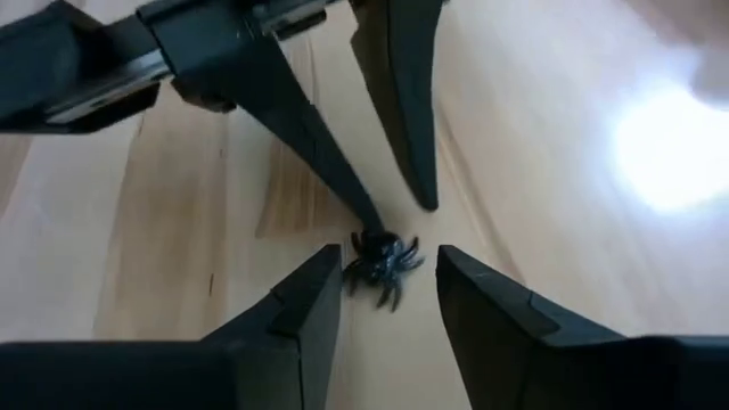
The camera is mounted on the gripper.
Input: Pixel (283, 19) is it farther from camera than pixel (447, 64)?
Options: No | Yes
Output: No
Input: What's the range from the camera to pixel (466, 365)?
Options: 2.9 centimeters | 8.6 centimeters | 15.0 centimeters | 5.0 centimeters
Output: 8.6 centimeters
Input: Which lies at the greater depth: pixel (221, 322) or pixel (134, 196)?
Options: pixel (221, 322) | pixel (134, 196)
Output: pixel (134, 196)
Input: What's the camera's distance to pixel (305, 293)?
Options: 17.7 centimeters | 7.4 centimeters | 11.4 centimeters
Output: 7.4 centimeters
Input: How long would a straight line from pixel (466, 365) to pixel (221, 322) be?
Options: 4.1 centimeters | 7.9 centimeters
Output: 7.9 centimeters
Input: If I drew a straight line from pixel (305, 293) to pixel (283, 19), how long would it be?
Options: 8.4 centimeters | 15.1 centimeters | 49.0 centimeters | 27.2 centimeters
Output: 8.4 centimeters
